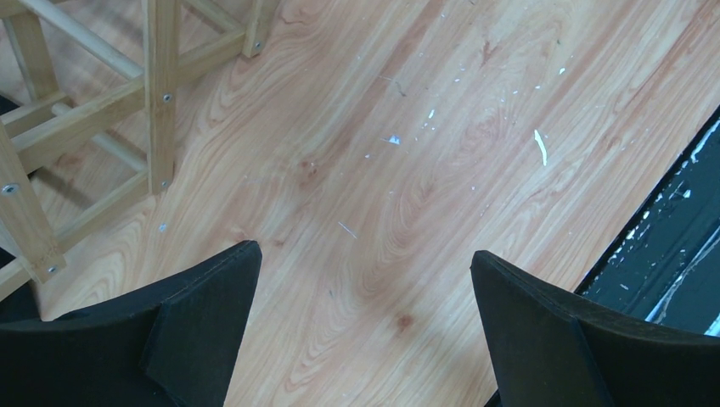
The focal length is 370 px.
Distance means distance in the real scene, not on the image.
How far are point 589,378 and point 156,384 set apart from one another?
0.089 m

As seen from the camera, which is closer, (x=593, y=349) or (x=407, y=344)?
(x=593, y=349)

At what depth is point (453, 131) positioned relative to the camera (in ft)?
1.110

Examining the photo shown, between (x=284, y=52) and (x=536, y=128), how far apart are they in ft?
0.791

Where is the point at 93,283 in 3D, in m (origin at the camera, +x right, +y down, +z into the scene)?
(-0.263, 0.074, 0.349)

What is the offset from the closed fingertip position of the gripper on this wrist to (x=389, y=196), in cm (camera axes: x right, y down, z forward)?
(2.2, -2.9, 19.4)

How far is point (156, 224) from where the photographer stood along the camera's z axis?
0.345 m

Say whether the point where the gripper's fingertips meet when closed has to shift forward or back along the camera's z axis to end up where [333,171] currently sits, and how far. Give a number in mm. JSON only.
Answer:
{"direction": "forward", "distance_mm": 192}

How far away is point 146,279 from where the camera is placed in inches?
13.76

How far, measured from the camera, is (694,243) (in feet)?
1.132

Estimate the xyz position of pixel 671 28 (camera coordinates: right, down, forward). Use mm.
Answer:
(278, -163, 330)

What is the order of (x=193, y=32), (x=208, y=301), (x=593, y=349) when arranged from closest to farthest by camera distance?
(x=593, y=349) → (x=208, y=301) → (x=193, y=32)

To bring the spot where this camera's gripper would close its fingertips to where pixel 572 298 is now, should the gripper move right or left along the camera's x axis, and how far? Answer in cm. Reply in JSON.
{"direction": "right", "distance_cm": 5.4}

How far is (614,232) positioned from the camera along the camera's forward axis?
345 mm

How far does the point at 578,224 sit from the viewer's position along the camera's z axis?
34.5 cm

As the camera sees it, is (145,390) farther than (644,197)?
No

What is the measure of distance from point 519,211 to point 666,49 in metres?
0.199

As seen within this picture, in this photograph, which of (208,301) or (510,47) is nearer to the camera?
(208,301)

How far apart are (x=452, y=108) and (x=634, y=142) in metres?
0.175

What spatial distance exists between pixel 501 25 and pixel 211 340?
0.346 metres

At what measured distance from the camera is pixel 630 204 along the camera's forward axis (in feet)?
1.127

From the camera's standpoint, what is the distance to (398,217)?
1.131 feet

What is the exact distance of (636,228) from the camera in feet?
1.132

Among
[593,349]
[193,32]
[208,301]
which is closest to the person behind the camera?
[593,349]

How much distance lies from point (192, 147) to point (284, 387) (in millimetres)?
249

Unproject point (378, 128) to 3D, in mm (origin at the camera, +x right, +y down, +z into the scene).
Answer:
(11, -73, 338)

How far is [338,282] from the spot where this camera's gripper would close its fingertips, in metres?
0.209
